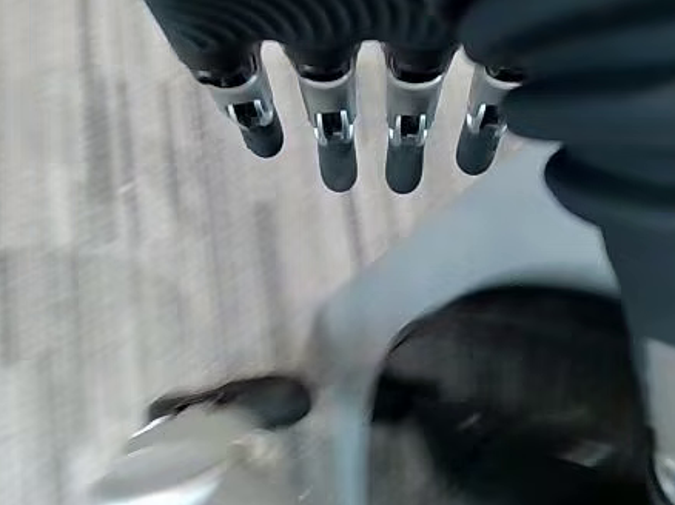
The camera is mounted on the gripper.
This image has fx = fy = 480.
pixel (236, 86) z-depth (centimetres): 13.5
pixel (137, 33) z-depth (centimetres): 77.3
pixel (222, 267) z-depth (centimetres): 72.5
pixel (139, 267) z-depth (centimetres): 69.6
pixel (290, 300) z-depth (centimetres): 74.2
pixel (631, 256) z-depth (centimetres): 7.2
